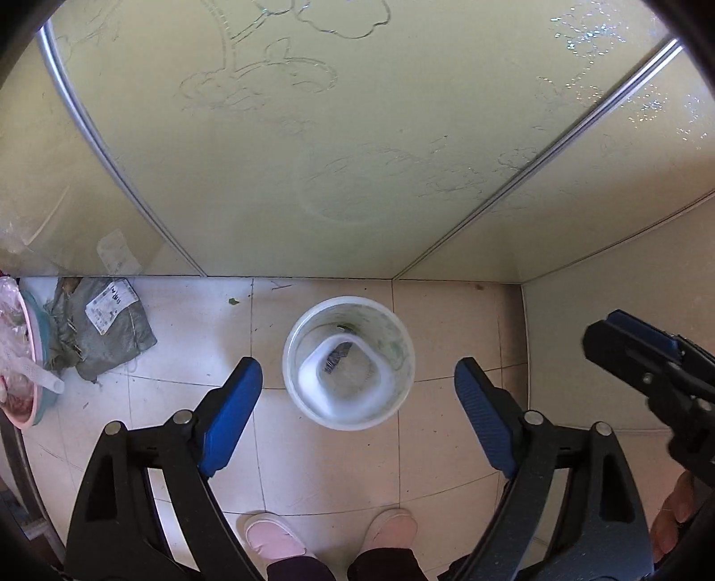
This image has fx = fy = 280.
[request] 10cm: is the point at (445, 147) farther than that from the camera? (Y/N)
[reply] Y.
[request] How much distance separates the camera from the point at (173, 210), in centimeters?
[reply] ~26.2cm.
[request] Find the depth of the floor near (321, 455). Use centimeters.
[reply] ~44.1cm.
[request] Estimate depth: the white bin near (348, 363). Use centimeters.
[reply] ~43.0cm.
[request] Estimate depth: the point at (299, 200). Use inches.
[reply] ~11.0in.
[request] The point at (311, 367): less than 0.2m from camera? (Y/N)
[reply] N.
